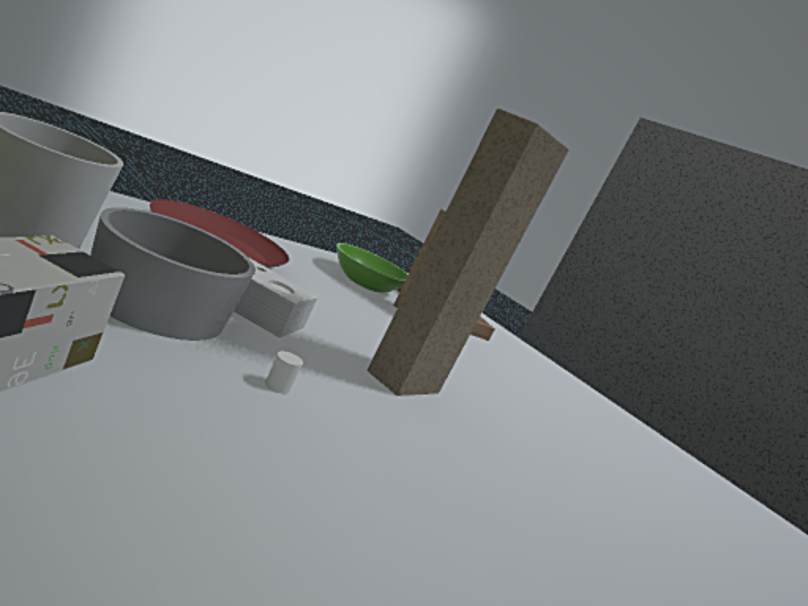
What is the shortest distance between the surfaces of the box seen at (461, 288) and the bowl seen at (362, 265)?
0.195 m
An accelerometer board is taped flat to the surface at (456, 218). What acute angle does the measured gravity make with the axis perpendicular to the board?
90°
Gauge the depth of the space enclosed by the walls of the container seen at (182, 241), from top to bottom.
0.045 m
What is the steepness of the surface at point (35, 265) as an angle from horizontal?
0°
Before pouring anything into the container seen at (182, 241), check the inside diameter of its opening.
0.091 m
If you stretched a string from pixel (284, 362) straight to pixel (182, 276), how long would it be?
0.078 m
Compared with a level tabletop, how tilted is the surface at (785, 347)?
90°
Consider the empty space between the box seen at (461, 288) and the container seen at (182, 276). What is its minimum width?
0.110 m
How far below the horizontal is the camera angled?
13°
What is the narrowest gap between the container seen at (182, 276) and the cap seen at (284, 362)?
0.048 m
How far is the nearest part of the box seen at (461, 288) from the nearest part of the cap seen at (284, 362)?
0.097 m
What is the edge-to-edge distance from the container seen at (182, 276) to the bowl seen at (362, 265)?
0.260 m
